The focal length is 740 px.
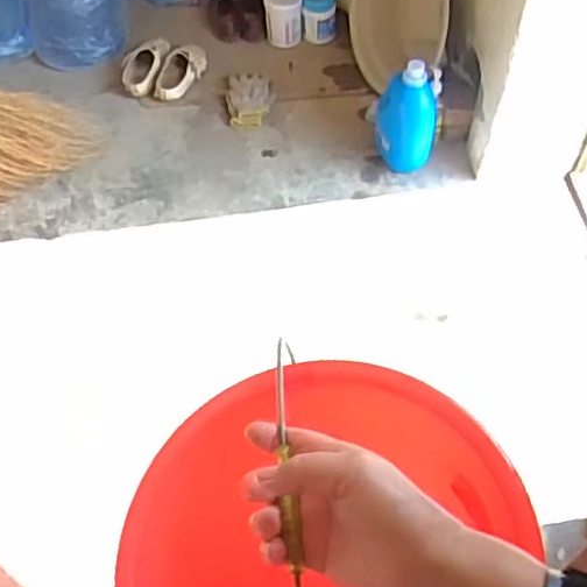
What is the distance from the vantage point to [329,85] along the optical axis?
2.04 m

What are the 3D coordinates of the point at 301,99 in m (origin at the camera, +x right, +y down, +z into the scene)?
(0.021, -0.527, 2.001)

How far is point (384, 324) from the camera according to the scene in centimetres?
163.6

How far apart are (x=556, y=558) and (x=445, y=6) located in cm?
123.5

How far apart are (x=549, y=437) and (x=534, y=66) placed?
0.77 m

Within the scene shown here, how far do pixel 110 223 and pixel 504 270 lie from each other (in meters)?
0.94

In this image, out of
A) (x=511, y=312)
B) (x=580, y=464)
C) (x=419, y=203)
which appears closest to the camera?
(x=580, y=464)

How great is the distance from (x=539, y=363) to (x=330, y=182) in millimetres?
665

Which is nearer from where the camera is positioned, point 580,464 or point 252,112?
point 580,464

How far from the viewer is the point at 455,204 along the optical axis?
1.79 meters

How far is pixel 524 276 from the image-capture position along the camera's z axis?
1679 millimetres

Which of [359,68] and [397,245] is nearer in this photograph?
[397,245]

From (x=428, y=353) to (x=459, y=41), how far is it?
760 millimetres

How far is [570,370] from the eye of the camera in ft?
4.96

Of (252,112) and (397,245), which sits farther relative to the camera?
(252,112)

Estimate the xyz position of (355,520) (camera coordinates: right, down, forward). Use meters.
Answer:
(0.032, 0.115, 0.375)

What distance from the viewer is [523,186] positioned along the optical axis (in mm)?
1812

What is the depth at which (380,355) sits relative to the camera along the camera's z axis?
161.9 cm

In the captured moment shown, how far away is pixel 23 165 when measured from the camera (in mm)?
1775

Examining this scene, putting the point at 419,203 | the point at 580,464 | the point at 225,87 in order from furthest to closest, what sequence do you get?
the point at 225,87 > the point at 419,203 > the point at 580,464

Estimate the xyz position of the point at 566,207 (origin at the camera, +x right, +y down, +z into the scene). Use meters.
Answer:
(0.666, -0.209, 1.797)

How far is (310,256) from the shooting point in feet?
5.56

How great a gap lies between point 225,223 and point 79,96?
60.8 centimetres
